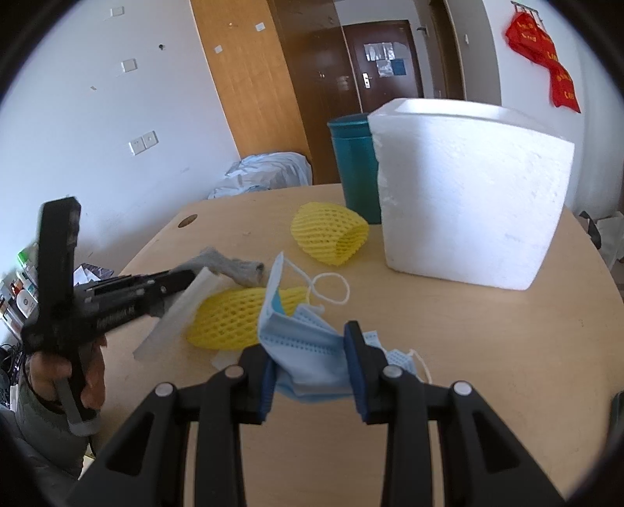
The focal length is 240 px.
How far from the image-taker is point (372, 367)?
0.08 m

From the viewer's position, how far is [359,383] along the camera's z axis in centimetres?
7.7

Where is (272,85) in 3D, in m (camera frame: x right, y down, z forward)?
(-0.254, -1.163, 1.207)

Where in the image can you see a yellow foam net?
(327, 234)

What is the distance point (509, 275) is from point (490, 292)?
2.8cm

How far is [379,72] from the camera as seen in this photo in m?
2.59

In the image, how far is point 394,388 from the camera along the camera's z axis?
0.224ft

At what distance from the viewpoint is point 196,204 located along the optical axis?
23.21 inches

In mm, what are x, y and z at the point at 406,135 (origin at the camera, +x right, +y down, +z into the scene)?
(68, -93, 144)

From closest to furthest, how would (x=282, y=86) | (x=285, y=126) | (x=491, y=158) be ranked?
1. (x=491, y=158)
2. (x=282, y=86)
3. (x=285, y=126)

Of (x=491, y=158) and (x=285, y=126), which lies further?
(x=285, y=126)

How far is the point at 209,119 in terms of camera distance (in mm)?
1305

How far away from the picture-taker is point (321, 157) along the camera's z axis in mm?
1696

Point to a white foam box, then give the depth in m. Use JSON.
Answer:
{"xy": [468, 195], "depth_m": 0.149}

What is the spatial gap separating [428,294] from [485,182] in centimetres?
12.0

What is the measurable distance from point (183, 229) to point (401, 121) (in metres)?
0.50

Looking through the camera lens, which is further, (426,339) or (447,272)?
(447,272)

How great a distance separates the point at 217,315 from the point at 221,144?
1661 millimetres

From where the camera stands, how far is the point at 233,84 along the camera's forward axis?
4.081ft
